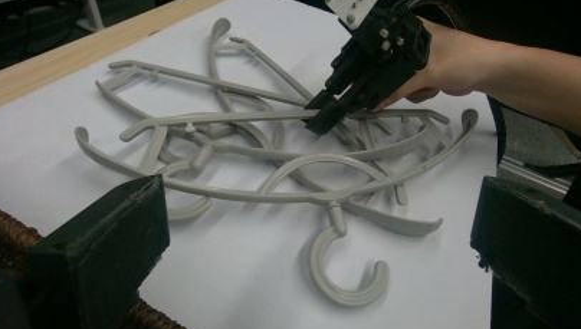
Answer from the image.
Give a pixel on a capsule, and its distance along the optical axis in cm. No capsule visible.
